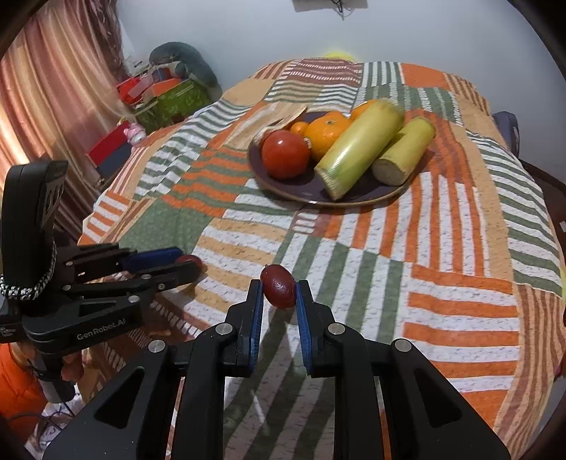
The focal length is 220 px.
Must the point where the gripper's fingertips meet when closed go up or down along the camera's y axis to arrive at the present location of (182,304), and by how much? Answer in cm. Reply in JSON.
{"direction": "down", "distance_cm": 2.1}

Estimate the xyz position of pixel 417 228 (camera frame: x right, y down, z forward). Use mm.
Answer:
(125, -5, 165)

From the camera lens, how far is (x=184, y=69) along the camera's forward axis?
1.132 m

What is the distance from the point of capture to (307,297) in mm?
101

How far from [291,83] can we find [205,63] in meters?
1.251

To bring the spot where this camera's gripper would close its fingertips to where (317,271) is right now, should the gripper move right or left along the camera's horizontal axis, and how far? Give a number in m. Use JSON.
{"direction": "right", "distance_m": 0.029}

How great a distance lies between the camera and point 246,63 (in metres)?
1.142

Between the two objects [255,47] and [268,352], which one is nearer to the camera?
[268,352]

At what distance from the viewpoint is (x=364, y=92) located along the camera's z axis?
1.183 ft

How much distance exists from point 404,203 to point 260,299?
6.16 inches

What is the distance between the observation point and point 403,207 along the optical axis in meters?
0.172

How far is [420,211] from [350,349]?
16.1 centimetres

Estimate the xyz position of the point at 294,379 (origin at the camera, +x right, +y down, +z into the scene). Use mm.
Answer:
(11, 89, 113)

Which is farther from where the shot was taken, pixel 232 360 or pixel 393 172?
pixel 393 172

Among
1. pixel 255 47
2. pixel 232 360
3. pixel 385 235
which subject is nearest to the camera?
pixel 232 360

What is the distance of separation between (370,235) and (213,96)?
177.0 centimetres

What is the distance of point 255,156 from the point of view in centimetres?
23.7

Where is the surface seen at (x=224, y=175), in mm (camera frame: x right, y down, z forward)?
(-65, -74, 263)

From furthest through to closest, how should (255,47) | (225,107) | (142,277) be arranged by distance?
(255,47) > (225,107) > (142,277)

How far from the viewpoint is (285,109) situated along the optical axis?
37.3 cm

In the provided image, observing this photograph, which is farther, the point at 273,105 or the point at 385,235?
the point at 273,105

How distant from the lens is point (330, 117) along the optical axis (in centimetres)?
20.5

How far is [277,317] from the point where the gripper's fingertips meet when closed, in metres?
0.025

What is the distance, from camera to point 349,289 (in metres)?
0.148

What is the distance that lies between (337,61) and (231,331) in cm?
65.7

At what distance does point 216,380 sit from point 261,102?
47.5 centimetres

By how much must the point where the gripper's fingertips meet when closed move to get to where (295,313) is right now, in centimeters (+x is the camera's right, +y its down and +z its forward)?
(1.2, 1.7, 1.3)
